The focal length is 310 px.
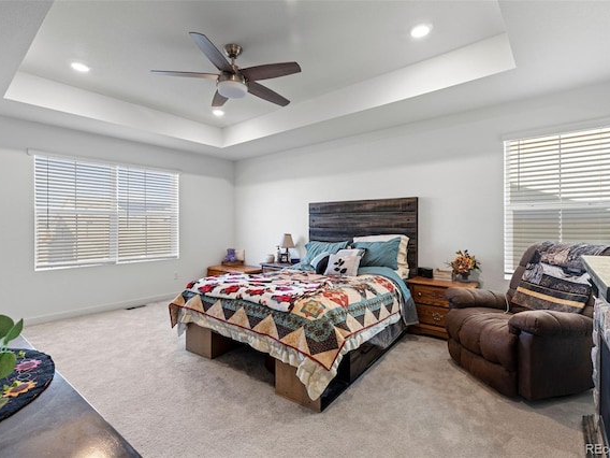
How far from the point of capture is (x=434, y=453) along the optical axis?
1696mm

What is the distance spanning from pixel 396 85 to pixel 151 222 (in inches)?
164

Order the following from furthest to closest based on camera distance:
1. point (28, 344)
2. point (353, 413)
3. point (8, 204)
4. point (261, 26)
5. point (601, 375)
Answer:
point (8, 204)
point (261, 26)
point (353, 413)
point (601, 375)
point (28, 344)

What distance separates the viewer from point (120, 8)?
232 centimetres

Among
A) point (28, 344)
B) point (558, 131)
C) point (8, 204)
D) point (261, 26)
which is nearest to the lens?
point (28, 344)

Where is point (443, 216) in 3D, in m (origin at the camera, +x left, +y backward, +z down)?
(-1.68, -3.72, -0.15)

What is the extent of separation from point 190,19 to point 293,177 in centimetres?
296

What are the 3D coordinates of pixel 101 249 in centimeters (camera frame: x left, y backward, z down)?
(295, -455, 30)

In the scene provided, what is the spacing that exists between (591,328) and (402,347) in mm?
1548

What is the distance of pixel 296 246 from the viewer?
5.15 metres

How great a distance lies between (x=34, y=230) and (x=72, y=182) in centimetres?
76

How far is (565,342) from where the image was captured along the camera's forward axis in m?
2.01

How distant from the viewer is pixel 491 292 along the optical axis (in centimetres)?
285

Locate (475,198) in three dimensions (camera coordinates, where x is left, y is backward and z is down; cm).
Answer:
(-195, -349, -35)

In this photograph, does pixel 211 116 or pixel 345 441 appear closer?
pixel 345 441

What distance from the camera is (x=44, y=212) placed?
4057mm

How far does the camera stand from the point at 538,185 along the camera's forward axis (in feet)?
10.3

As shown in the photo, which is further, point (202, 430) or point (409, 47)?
point (409, 47)

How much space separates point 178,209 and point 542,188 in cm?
515

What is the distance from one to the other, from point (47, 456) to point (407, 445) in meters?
1.74

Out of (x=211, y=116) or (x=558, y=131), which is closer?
(x=558, y=131)

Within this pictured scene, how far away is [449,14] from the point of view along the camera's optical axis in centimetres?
234

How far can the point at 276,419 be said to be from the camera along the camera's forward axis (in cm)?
201
